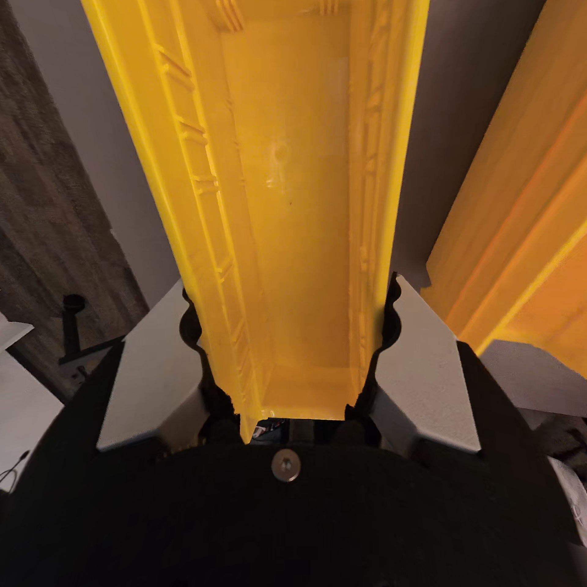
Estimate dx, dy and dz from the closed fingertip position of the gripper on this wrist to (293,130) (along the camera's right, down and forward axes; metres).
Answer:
(0.001, -0.098, 0.016)

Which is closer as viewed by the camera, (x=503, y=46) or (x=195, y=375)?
(x=195, y=375)

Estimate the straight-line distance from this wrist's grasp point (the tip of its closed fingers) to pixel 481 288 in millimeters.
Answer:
144

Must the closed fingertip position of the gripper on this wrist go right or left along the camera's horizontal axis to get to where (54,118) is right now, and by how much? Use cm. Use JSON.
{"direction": "left", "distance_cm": 92.3}

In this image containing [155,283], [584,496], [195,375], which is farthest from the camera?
[584,496]

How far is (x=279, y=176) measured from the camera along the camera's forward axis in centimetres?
18.3

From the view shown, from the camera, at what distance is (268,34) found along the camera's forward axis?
147 millimetres

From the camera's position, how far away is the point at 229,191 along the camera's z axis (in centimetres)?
16.1

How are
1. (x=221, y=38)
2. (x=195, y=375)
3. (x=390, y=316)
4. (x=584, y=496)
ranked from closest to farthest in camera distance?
(x=195, y=375)
(x=390, y=316)
(x=221, y=38)
(x=584, y=496)

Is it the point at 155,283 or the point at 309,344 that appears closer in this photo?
the point at 309,344

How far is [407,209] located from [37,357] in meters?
3.04

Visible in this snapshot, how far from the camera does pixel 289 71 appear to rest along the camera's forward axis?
0.508ft

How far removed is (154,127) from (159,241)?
0.913 ft

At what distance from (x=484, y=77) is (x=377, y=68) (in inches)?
6.52

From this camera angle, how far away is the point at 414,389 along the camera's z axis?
0.226ft

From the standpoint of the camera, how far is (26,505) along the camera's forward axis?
0.158 ft

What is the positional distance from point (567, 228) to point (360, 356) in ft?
0.42

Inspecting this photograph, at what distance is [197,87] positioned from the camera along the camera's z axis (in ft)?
0.40

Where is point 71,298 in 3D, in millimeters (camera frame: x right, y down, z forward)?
(-1370, 33, 1517)

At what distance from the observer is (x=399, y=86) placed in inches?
3.35

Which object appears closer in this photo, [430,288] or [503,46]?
[503,46]

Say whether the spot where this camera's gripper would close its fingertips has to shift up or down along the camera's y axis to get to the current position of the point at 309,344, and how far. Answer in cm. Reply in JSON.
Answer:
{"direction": "down", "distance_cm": 6.7}

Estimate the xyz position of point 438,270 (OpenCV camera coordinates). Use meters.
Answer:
(0.154, -0.024, 0.261)

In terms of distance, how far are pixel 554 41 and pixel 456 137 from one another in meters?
0.07

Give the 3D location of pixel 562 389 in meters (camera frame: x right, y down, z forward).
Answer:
(0.443, 0.158, 0.406)

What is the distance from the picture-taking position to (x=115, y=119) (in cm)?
25.3

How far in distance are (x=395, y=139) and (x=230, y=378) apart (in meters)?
0.16
